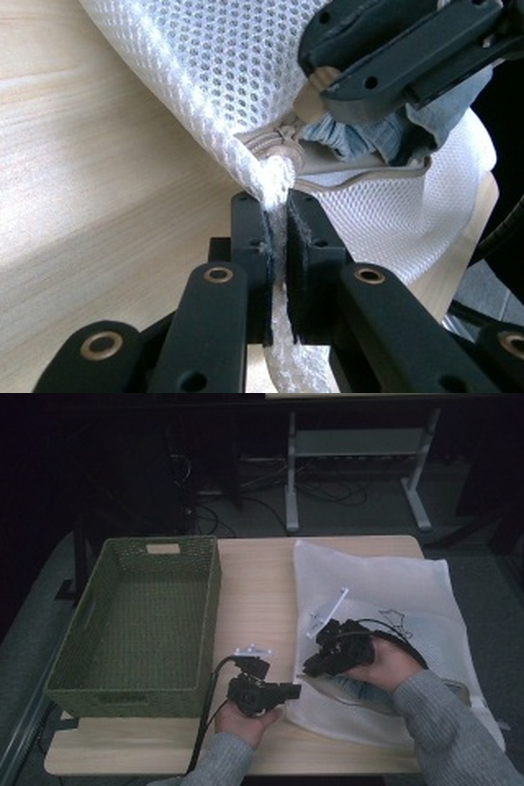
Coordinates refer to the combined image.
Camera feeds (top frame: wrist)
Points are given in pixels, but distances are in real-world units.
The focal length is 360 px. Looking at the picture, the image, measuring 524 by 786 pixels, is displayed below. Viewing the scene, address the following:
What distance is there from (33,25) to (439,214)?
0.276 metres

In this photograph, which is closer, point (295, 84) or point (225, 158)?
point (225, 158)

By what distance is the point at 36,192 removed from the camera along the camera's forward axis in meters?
0.128

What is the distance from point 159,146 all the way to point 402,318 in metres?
0.137

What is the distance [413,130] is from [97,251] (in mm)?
207

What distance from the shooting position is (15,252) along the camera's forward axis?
0.383ft

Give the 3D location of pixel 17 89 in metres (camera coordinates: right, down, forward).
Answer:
(-0.100, -0.044, 0.138)

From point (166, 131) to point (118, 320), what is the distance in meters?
0.090

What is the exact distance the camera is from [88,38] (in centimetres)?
16.6

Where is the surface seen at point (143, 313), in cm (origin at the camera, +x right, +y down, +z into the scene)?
(-4.6, 4.5, 13.4)

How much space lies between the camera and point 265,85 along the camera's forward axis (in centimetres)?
13.8

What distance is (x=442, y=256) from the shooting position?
0.273m

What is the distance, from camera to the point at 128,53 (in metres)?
0.120

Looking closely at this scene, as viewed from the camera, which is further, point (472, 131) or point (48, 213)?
point (472, 131)

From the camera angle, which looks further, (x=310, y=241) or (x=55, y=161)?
(x=55, y=161)

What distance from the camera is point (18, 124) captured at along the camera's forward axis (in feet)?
0.435

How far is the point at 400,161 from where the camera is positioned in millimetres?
247
